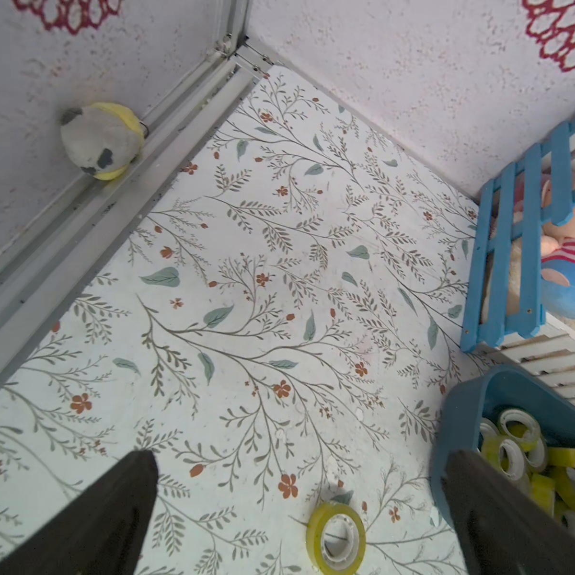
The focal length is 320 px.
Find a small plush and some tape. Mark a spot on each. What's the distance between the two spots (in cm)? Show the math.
Small plush: at (103, 132), depth ≈ 30.0 cm
Tape: at (337, 540), depth ≈ 27.8 cm
Difference in the image plane ≈ 40.1 cm
Depth difference = 30.0 - 27.8 = 2.2 cm
Distance = sqrt(difference in the image plane^2 + depth difference^2) = sqrt(40.1^2 + 2.2^2) = 40.2 cm
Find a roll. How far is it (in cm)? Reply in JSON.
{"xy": [525, 432], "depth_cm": 37.0}
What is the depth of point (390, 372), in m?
0.354
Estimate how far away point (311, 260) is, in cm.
36.4
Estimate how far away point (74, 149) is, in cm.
29.7
